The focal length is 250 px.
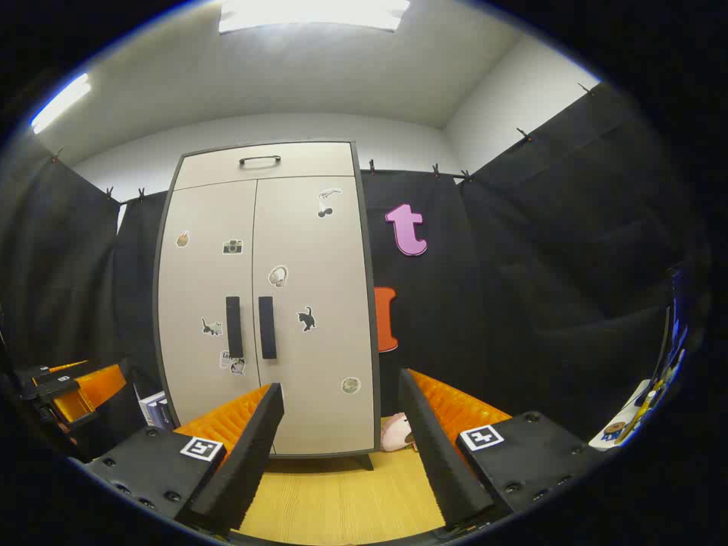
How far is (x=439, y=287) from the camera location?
3.567 ft

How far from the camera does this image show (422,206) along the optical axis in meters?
1.180

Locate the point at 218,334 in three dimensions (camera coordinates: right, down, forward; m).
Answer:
(-0.330, 0.159, 0.467)

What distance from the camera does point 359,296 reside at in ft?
1.799

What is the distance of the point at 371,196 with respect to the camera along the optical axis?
3.794 ft

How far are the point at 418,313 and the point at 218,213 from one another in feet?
2.935

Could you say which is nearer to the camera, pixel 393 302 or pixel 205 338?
pixel 205 338

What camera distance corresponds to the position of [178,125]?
4.958ft

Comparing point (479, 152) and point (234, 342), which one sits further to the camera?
point (479, 152)

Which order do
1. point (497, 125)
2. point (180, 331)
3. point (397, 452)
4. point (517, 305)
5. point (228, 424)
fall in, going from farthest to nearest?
point (497, 125)
point (517, 305)
point (397, 452)
point (180, 331)
point (228, 424)

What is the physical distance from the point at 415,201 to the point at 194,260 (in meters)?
1.048

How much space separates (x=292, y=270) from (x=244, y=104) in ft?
7.696

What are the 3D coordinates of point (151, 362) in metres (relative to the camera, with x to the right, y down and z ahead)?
(-0.996, 0.486, 0.748)

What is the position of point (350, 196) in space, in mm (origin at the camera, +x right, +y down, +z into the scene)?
(-31, -226, 609)

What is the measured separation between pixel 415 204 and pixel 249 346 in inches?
41.33

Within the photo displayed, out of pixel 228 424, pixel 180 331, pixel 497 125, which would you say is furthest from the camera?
pixel 497 125

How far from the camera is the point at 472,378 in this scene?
99.9 cm

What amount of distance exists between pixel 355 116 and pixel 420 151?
793 mm

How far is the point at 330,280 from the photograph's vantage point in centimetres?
54.5

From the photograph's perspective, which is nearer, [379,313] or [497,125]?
[379,313]

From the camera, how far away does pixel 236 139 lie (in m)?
1.689

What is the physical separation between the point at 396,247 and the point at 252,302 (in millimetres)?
755

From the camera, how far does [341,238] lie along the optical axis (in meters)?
0.573
